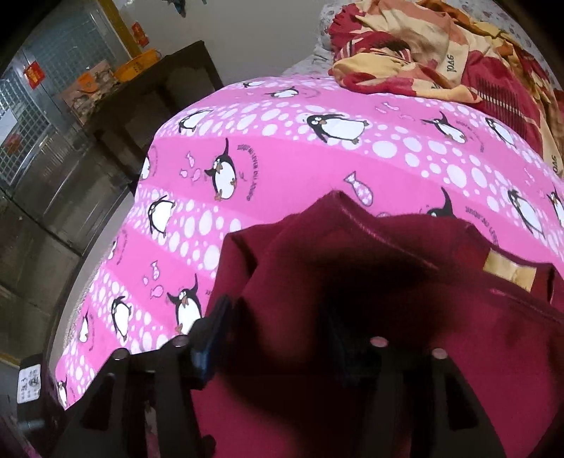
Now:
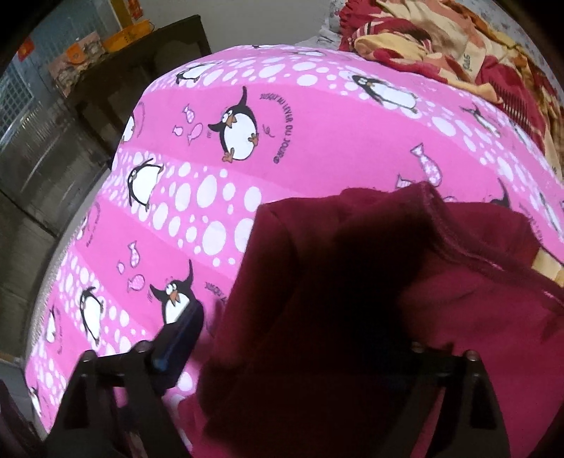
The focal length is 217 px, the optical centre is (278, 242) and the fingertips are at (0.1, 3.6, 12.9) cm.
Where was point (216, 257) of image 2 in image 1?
[213, 271]
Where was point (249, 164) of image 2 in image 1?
[232, 202]
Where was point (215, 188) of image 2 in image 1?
[211, 220]
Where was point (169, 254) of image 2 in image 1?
[181, 269]
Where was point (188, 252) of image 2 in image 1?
[194, 268]
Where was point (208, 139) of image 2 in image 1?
[204, 181]
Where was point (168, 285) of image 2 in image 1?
[180, 292]
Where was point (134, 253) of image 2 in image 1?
[155, 270]
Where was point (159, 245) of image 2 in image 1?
[174, 263]
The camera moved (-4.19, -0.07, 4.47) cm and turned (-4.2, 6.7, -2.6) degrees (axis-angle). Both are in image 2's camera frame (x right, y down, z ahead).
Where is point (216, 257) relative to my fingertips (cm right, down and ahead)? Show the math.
Match in image 1: (213, 271)
Lens distortion: small
Without the rotation = (213, 271) rotated by (4.2, -6.7, 2.6) degrees = (184, 252)
Disparity in x = 184 - 216 = -32 px
Pixels from centre = 184 - 278 = -94 px
Depth = (focal length × move right - pixels from centre × move ahead) / disparity = (217 × (-4.19) - (-94) × 4.47) / (-32) = (-909.23 - (-420.18)) / (-32) = -489.05 / (-32) = 15.3 cm
Right of the camera = (x - centre x) × depth / focal length = (216 - 278) × 15.3 / 217 = -4.4 cm
Down from the camera = (y - centre y) × depth / focal length = (257 - 242) × 15.3 / 217 = 1.1 cm
From the fingertips = (right, down, depth) - fingertips = (-4.4, 1.1, 15.3) - (0.1, 3.6, 12.9) = (-4.5, -2.5, 2.4) cm
Between the fingers? no
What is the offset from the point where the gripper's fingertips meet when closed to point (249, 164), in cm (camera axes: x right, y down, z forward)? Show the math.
Match in image 1: (232, 202)
Lens distortion: small
Without the rotation = (232, 202) rotated by (4.2, -6.7, 2.6) degrees = (206, 181)
Disparity in x = 206 - 249 = -43 px
Pixels from centre = 206 - 278 = -72 px
Depth = (focal length × move right - pixels from centre × move ahead) / disparity = (217 × (-4.19) - (-72) × 4.47) / (-43) = (-909.23 - (-321.84)) / (-43) = -587.39 / (-43) = 13.7 cm
Right of the camera ≈ -1.9 cm
Down from the camera ≈ -5.2 cm
From the fingertips = (right, down, depth) - fingertips = (-1.9, -5.2, 13.7) - (0.1, 3.6, 12.9) = (-2.0, -8.8, 0.8) cm
Between the fingers? no
